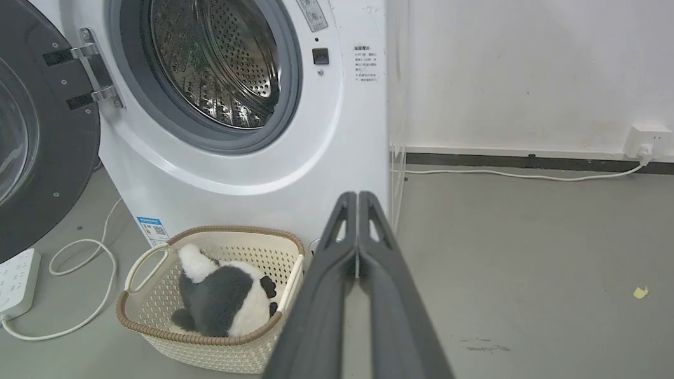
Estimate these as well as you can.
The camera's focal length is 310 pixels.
**Question:** So is the point at x=25, y=319 further from the camera than 0.4 m, would you say? Reply YES or NO.
**Answer:** YES

**Question:** So is the point at x=55, y=36 further from the camera than 1 m, would you say? Reply YES or NO.
**Answer:** NO

**Question:** So is the point at x=374, y=5 further from the camera than 0.6 m, would you say? Reply YES or NO.
**Answer:** NO

**Question:** So is the point at x=651, y=329 further from the camera than 0.9 m, would you say? Reply YES or NO.
**Answer:** NO

**Question:** So is the point at x=56, y=311 further from the camera than 2 m, would you say? Reply YES or NO.
**Answer:** NO

**Question:** So is the point at x=551, y=199 further from the camera than 1.5 m, would you say? Reply YES or NO.
**Answer:** NO

**Question:** Please tell me the depth of the point at x=208, y=124 as seen from the camera. [metres]
**Answer:** 0.63

